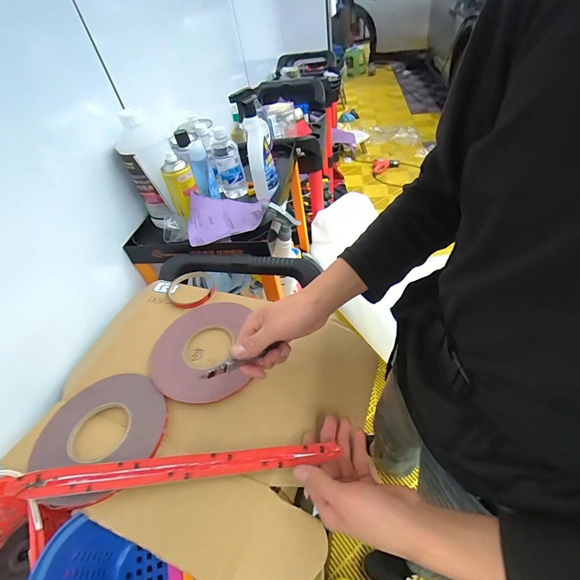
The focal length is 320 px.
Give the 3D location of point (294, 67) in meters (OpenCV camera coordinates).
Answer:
(0.027, -1.370, 1.978)

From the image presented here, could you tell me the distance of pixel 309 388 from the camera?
1.444ft

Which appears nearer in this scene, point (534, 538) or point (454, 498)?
point (534, 538)

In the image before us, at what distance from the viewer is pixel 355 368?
1.560 ft

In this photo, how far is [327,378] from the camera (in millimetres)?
456

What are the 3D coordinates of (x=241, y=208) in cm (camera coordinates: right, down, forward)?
(-12.2, -20.8, 81.5)

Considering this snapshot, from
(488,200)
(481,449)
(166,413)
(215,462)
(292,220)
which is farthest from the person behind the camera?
(292,220)

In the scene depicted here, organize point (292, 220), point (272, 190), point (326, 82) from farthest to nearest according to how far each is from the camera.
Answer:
point (326, 82) → point (272, 190) → point (292, 220)

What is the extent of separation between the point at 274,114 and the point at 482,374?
47.46 inches

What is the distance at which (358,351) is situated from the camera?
494 millimetres

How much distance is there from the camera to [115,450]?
0.410m

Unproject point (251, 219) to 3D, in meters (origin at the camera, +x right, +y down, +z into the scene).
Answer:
(-0.096, -0.176, 0.798)

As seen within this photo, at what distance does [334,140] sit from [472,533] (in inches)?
83.90

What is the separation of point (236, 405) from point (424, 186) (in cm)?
37.9

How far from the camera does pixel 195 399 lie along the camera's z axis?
0.447 m

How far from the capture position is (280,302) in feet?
1.314

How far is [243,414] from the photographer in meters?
0.431

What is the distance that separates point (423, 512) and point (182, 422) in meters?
0.302

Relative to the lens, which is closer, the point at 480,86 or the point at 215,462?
the point at 480,86

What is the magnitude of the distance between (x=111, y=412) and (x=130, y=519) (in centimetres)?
15.4

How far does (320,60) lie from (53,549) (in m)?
2.754

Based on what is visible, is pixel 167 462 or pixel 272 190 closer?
pixel 167 462

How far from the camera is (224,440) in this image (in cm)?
41.6
